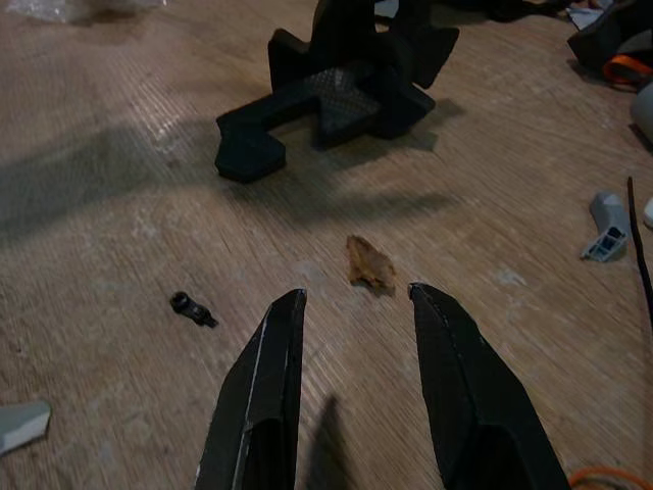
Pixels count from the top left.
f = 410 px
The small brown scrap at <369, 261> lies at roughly 177 mm from the camera.
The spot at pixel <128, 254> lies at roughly 185 mm from the camera.
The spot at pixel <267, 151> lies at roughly 225 mm from the camera.
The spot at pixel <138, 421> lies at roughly 131 mm from the camera.
